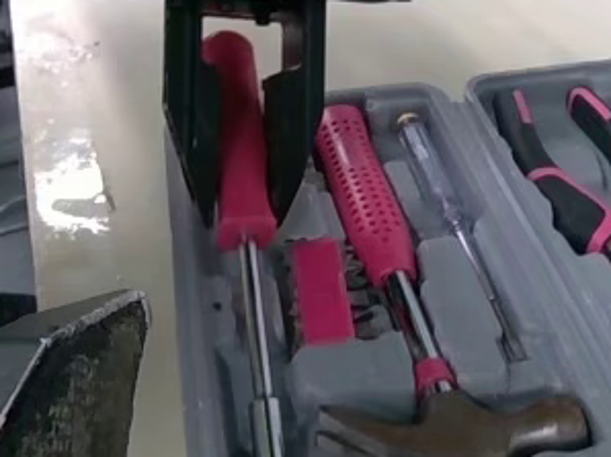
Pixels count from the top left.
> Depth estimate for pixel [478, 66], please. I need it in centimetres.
39.9
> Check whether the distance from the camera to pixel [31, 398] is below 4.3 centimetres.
no
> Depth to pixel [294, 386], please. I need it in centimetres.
24.0
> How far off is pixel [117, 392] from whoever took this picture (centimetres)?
9.0
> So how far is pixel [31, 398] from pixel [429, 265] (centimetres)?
21.3
